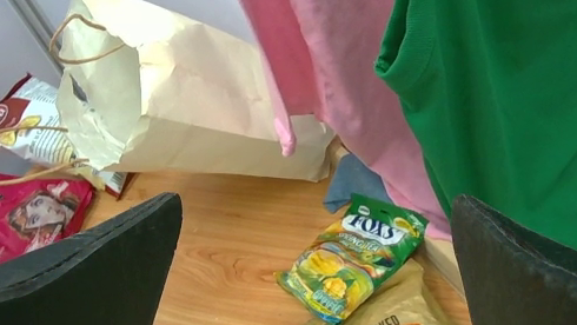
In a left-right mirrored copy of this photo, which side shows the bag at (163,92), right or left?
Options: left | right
right

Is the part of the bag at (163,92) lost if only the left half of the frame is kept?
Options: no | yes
no

